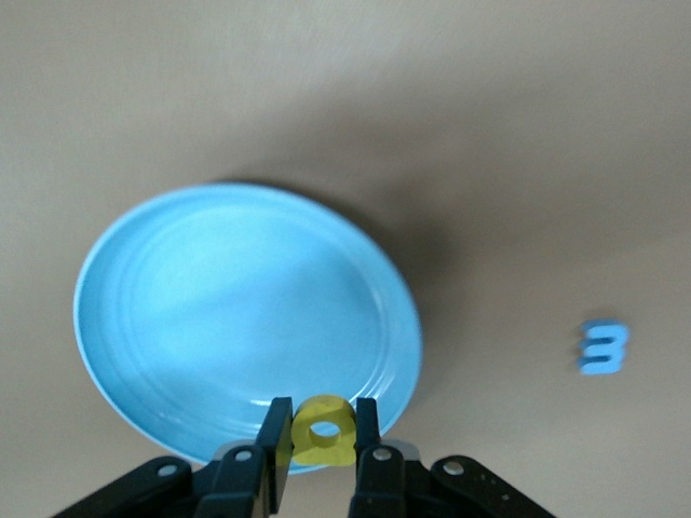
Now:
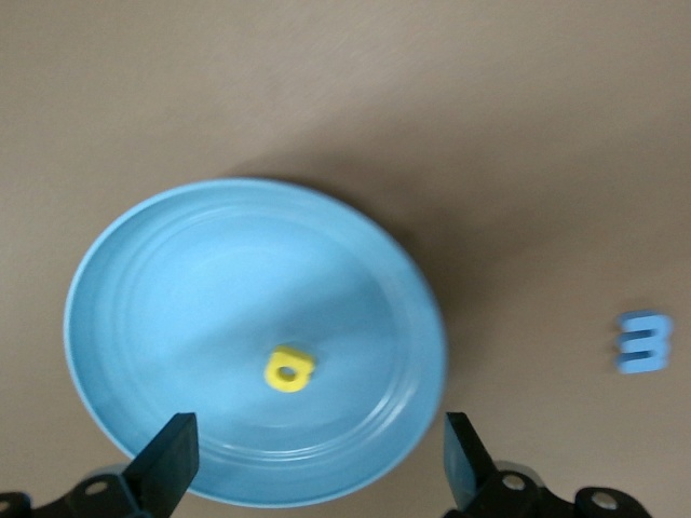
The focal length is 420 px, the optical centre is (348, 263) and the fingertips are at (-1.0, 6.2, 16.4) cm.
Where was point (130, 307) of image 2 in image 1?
[133, 294]
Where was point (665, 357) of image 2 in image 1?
[620, 362]
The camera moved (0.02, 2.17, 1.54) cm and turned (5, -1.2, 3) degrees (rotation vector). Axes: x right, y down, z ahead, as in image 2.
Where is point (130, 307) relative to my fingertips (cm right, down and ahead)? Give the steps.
In image 1: (133, 294)
Lens distortion: small
With the camera's turn undone = (133, 294) rotated by (-5, 1.2, -3) degrees = (144, 342)
Shift in y = 342 - 307 = 35 px
Pixels from centre = 342 - 263 = 79 px
Depth = (focal length * move down - pixels from centre * move ahead) / shift = (420 * 2.17 - 79 * 1.54) / 35 = (911.4 - 121.66) / 35 = 789.74 / 35 = 22.6 cm
Right of the camera = (x - centre x) * depth / focal length = (130 - 348) * 22.6 / 420 = -11.7 cm
Down from the camera = (y - centre y) * depth / focal length = (307 - 263) * 22.6 / 420 = 2.4 cm
Offset = (right, down, depth) - fingertips = (-11.7, 2.4, 22.6) - (-1.0, 6.2, 16.4) = (-10.7, -3.8, 6.2) cm
Between the fingers? no
